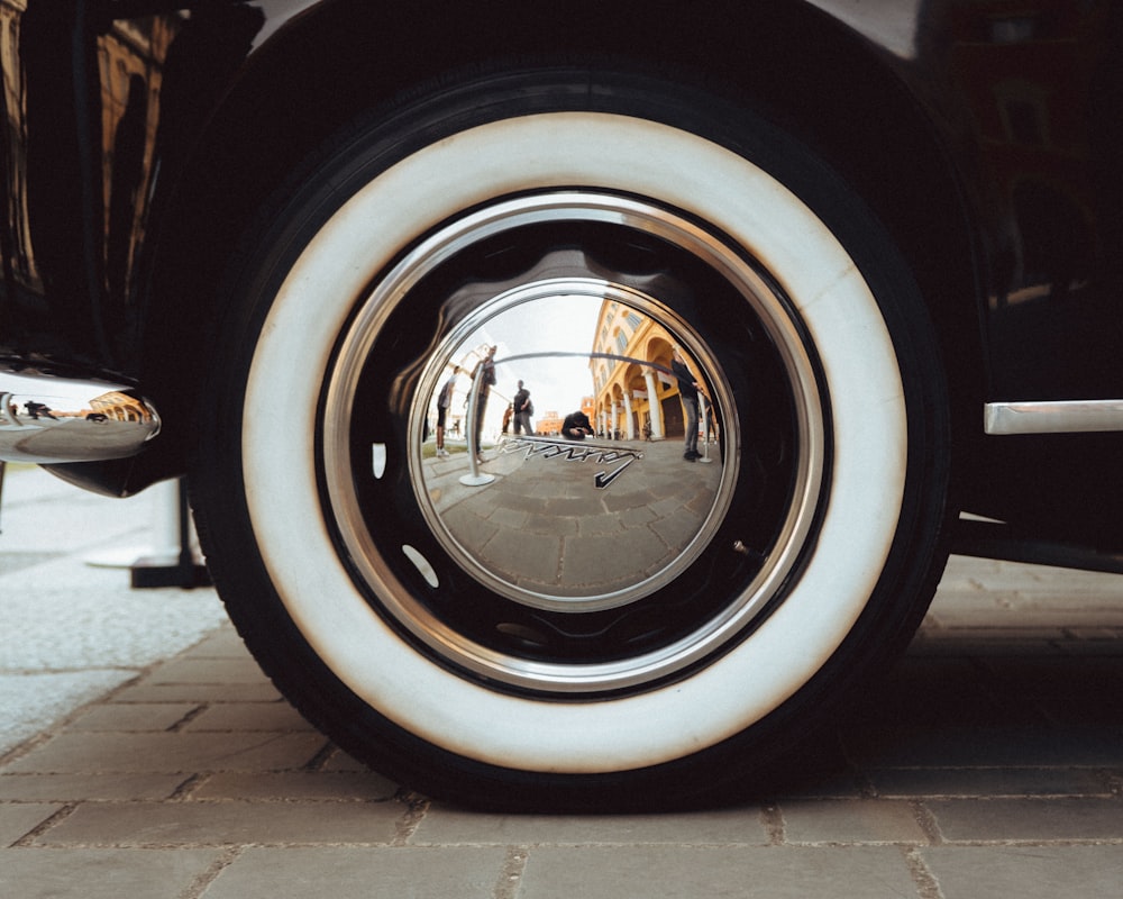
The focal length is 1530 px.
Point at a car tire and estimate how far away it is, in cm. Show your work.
Pixel: (640, 588)
Edge pixels: (258, 223), (887, 661)
Size in the image = √((887 - 258)² + (661 - 223)²) = 766 px
True size ≈ 64.9 cm
Distance = focal length · true size / size in the image = 1530 · 64.9 / 766 = 129.6 cm
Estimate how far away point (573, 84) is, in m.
1.27
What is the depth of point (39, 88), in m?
1.24
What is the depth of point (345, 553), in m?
1.30
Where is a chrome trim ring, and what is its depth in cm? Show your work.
Pixel: (452, 542)
Edge pixels: (550, 690), (586, 191)
Size in the image = √((586 - 550)² + (690 - 191)²) = 500 px
True size ≈ 42.6 cm
Distance = focal length · true size / size in the image = 1530 · 42.6 / 500 = 130.4 cm
